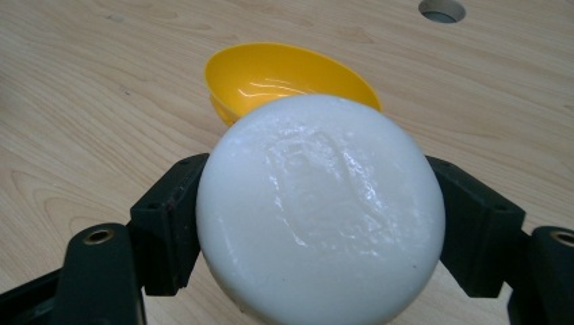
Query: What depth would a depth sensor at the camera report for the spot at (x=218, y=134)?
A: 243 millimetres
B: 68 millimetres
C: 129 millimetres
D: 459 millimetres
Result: A
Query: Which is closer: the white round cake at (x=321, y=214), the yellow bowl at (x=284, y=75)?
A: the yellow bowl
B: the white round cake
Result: B
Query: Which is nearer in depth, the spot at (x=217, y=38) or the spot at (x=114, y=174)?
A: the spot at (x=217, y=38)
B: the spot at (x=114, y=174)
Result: B
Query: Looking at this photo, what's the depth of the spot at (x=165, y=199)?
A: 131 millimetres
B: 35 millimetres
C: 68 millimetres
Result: C
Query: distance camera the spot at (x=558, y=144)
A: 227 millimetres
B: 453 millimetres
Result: A
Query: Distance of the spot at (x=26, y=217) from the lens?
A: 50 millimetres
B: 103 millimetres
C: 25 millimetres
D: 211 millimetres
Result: D
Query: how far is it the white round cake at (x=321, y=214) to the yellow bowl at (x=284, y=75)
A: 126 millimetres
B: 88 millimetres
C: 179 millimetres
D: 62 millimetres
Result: C
